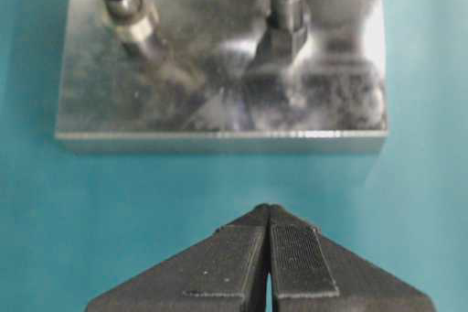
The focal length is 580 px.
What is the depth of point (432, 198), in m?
0.272
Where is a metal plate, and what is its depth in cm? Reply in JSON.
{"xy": [218, 97], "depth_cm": 26.6}
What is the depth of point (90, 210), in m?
0.273
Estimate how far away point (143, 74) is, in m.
0.270
